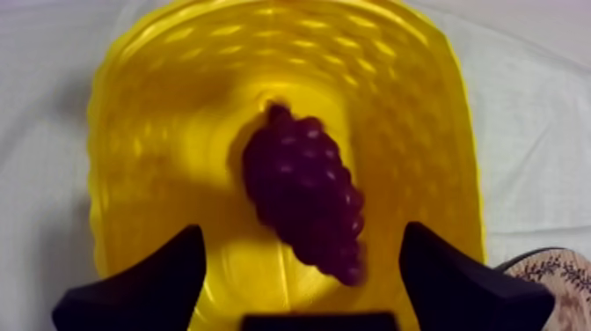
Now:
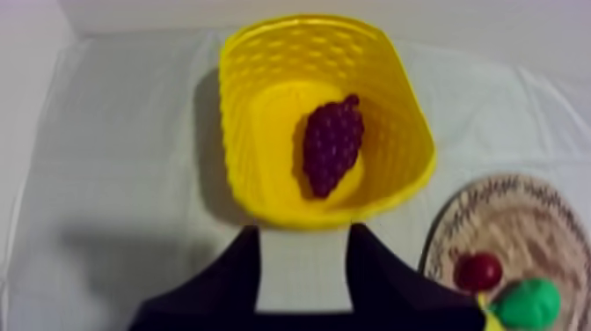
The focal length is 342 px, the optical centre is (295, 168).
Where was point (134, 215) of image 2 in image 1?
[41, 282]
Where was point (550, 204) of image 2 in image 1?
[586, 287]
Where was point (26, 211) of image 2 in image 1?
out of view
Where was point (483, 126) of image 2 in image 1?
[540, 171]
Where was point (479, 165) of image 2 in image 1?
[523, 234]
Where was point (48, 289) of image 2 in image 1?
out of view
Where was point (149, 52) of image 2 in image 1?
[57, 16]
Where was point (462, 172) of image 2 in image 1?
[499, 245]
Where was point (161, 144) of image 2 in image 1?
[62, 180]
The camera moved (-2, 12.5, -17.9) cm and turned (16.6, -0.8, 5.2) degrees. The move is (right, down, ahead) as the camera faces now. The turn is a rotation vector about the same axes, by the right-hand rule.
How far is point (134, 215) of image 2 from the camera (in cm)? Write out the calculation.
In image 1: (41, 282)
Lens distortion: too large to triangulate
Depth by eye ≈ 36.7 cm
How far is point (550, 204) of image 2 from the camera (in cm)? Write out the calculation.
In image 1: (586, 287)
Lens distortion: too large to triangulate
Depth by eye ≈ 39.9 cm
